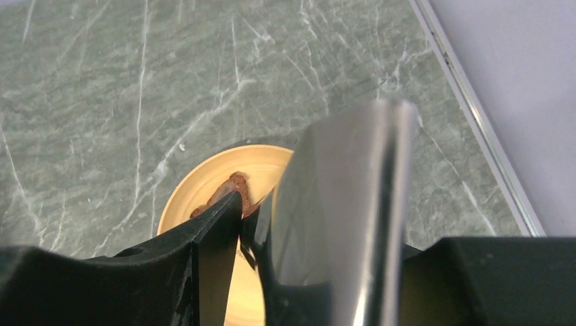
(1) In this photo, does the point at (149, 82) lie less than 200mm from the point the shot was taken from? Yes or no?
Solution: no
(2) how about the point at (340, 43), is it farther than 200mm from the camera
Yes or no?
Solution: yes
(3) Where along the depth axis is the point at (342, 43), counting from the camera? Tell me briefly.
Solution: I'd say 381mm.
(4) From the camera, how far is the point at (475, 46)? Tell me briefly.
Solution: 388mm from the camera.
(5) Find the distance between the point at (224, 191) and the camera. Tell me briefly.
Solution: 315mm from the camera.
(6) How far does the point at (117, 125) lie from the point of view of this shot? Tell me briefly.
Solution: It's roughly 343mm from the lens.
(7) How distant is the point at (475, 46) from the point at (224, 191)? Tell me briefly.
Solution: About 372mm.
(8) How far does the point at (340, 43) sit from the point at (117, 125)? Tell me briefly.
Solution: Somewhere around 291mm.
